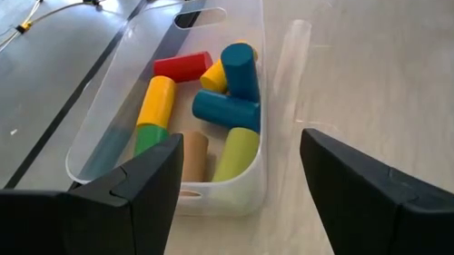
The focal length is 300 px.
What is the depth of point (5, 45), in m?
2.60
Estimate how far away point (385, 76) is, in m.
0.28
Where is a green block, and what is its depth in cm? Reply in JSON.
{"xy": [152, 133], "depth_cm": 27.2}
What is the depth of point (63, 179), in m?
1.45
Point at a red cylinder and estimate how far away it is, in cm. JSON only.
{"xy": [183, 68], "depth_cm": 32.5}
